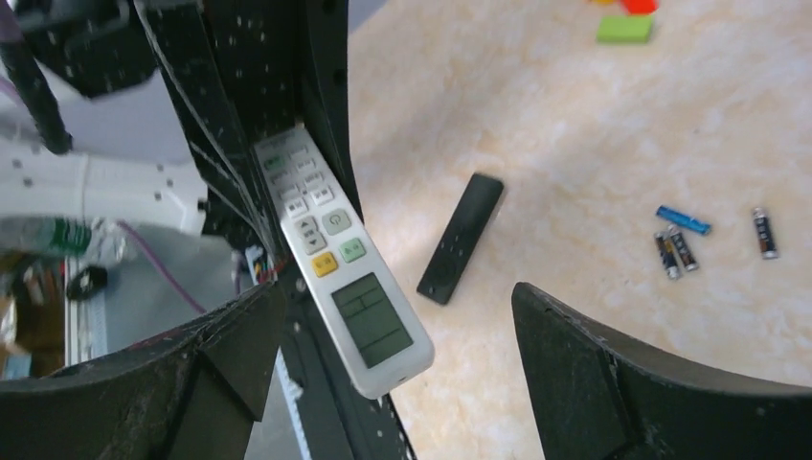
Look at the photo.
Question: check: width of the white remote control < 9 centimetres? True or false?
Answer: True

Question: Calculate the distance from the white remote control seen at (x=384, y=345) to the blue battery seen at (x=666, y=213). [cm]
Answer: Around 31.8 centimetres

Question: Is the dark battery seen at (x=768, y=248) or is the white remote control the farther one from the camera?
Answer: The dark battery

